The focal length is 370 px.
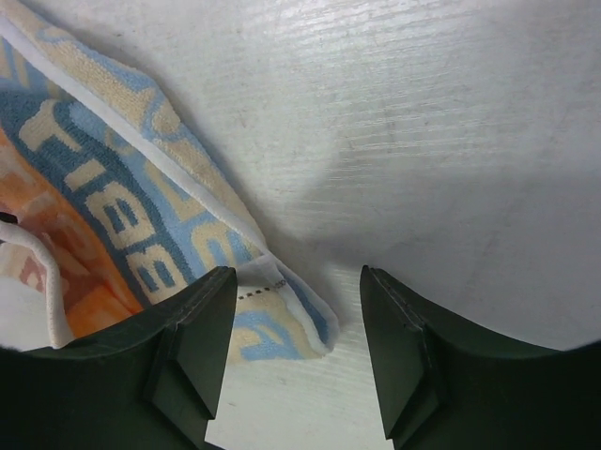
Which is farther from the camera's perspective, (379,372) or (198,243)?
(198,243)

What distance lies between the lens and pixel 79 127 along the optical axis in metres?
0.162

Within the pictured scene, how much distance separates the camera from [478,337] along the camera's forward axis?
7.5 cm

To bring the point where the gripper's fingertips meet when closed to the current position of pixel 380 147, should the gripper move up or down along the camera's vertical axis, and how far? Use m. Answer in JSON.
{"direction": "up", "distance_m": 0.045}

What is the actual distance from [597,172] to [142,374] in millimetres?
123

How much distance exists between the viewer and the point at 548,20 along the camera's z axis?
3.65 inches

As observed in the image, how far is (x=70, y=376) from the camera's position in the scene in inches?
1.77

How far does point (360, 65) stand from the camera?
4.60 inches

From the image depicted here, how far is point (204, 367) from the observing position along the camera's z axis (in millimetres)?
102

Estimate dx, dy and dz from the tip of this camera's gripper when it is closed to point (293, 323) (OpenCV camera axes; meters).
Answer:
(0.001, 0.025, 0.013)

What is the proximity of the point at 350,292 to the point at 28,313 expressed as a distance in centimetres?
31.5

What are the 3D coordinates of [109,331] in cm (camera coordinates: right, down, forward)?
(-4.2, 2.4, 8.1)

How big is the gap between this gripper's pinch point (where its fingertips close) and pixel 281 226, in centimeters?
2.0

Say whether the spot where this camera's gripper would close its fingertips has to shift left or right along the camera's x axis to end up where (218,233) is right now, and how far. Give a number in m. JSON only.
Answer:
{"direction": "left", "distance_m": 0.035}

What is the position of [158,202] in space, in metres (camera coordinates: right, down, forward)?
(-0.069, -0.011, 0.181)

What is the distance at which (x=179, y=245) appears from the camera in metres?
0.187

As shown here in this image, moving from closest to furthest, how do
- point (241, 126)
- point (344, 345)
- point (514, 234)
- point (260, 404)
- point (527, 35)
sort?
1. point (527, 35)
2. point (514, 234)
3. point (241, 126)
4. point (344, 345)
5. point (260, 404)

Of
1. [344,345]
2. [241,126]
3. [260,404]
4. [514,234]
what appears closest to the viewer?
[514,234]

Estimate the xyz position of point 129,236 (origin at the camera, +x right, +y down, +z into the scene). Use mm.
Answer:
(-93, 7, 202)

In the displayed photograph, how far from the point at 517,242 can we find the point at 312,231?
0.242 feet

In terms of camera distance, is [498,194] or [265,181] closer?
[498,194]

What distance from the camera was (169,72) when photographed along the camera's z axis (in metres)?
0.150

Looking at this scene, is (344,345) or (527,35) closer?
(527,35)

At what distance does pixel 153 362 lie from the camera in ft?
0.223

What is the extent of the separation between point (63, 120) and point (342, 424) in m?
0.204

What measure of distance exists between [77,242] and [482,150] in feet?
0.714

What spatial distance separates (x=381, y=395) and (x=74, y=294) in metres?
0.190
